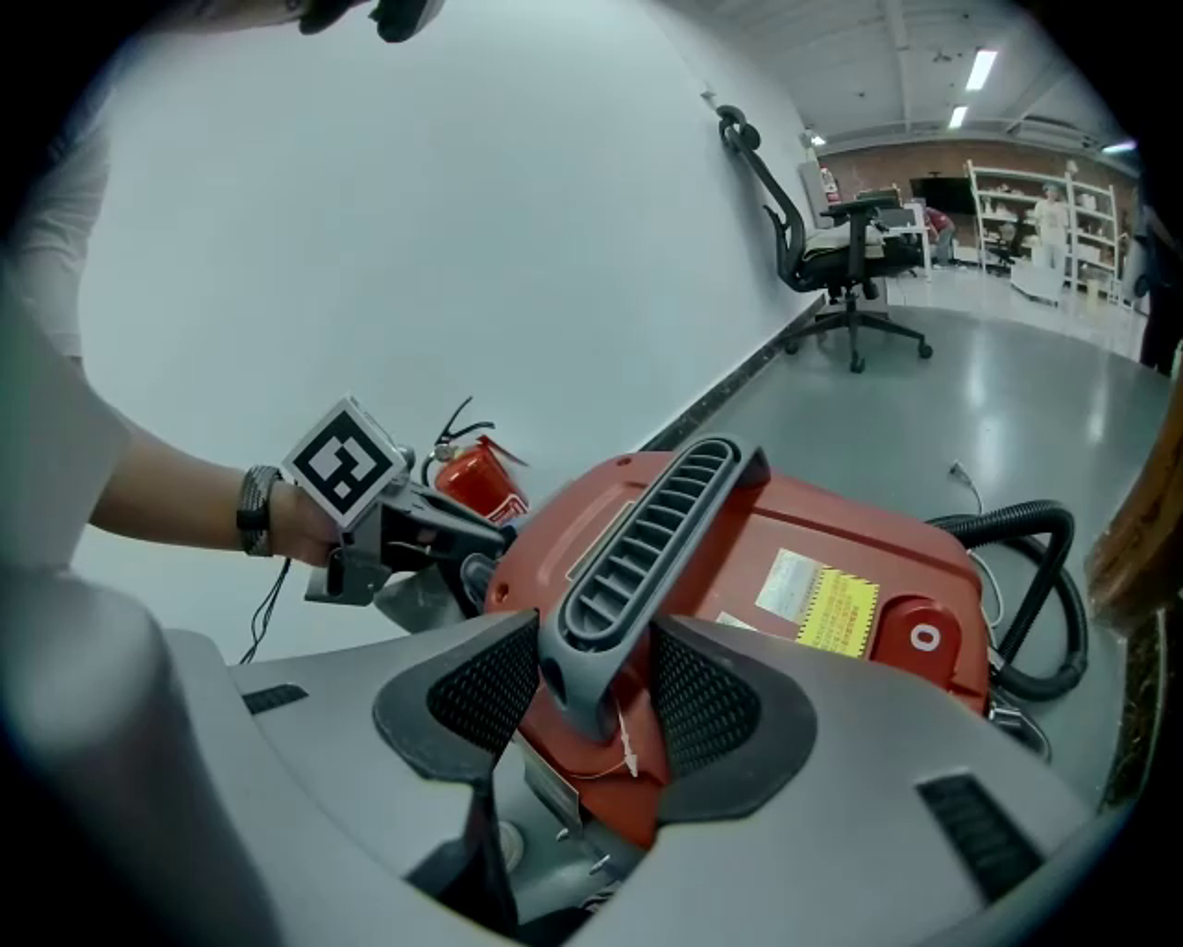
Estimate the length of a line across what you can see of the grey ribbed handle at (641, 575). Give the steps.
True size ≈ 3.2 cm
Edge pixels: (592, 548), (669, 591)
Size in the image = sqrt((669 - 592)^2 + (591 - 548)^2) = 88 px
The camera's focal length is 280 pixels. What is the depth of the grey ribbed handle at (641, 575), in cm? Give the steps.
Depth = focal length * true size / size in the image = 280 * 3.2 / 88 = 10.2 cm
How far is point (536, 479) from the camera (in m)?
0.703
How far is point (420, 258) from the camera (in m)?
0.413
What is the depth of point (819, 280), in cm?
79.8
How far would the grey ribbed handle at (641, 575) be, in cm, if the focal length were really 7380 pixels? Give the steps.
Depth = focal length * true size / size in the image = 7380 * 3.2 / 88 = 268.4 cm
